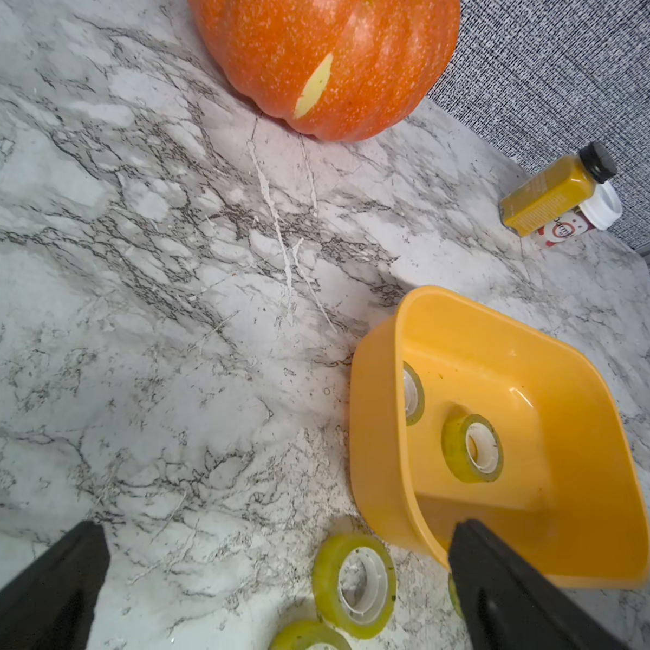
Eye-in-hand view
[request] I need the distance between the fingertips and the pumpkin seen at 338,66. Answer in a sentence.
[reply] The gap between the jaw tips and the pumpkin seen at 338,66 is about 0.266 m.
